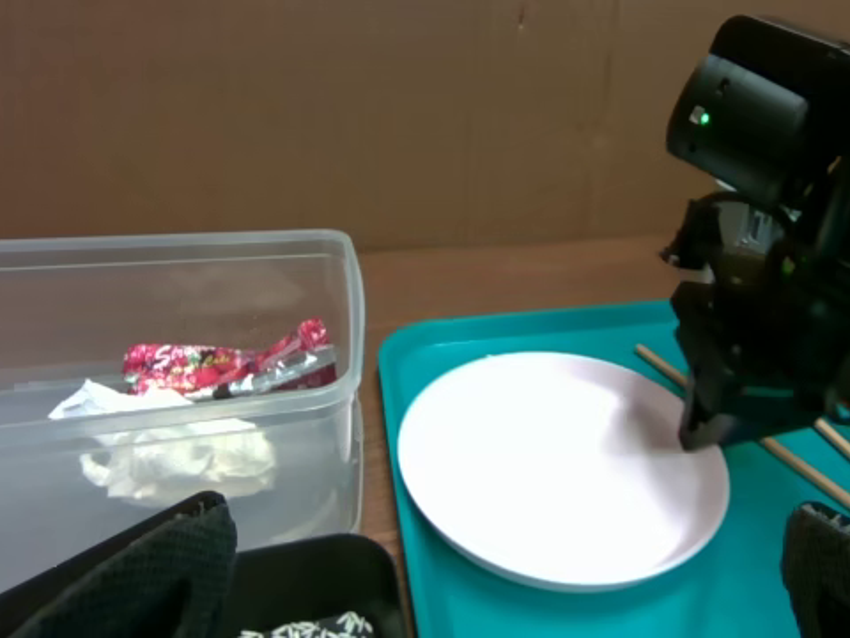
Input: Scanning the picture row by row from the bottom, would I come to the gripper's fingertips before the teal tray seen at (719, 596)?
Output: No.
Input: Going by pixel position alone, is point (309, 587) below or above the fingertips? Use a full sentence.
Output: In the photo, point (309, 587) is below the fingertips.
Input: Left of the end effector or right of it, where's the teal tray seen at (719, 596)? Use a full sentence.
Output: With respect to the fingers, the teal tray seen at (719, 596) is located on the right.
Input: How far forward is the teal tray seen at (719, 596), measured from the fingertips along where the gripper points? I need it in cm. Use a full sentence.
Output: The forward offset of the teal tray seen at (719, 596) from the gripper's fingertips along the tool axis is 11.8 cm.
